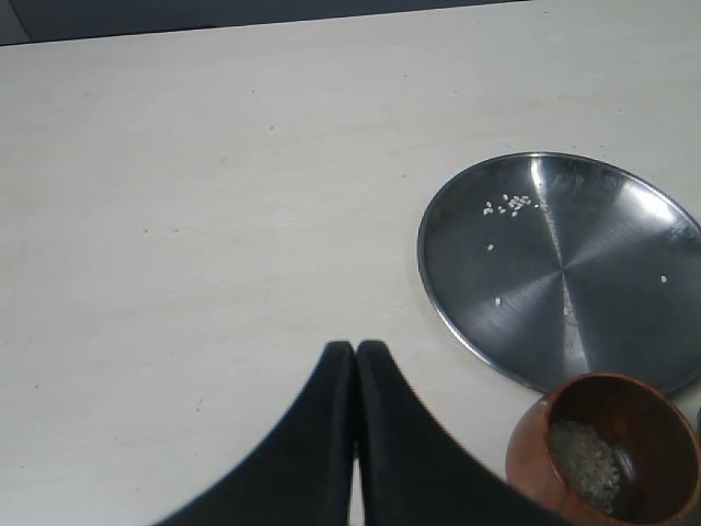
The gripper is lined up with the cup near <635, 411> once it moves 5.3 inches to the right and 3.8 inches down.
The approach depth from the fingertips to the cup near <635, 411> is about 4.5 inches.
